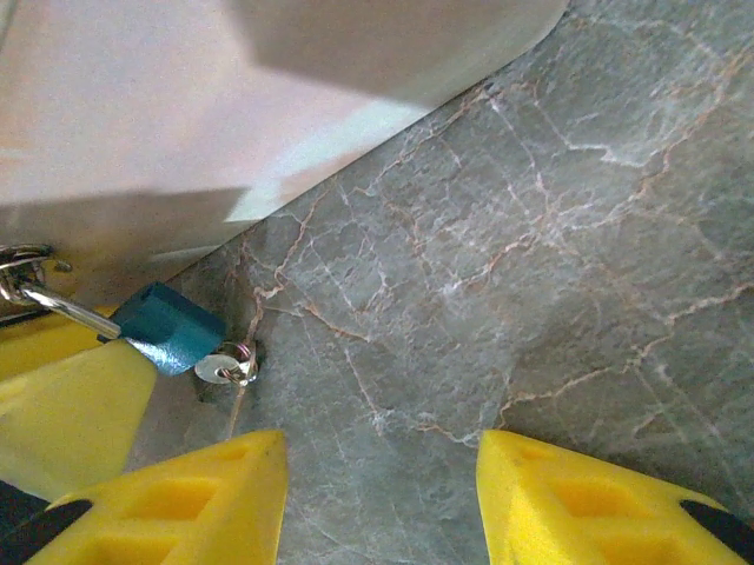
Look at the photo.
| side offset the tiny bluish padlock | left: 5.9cm |
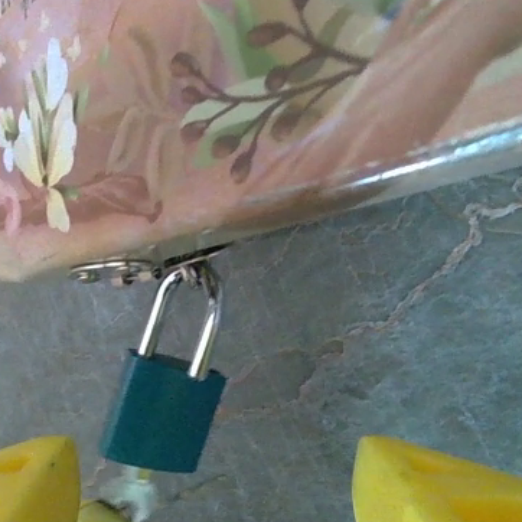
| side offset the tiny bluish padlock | left: 1.1cm |
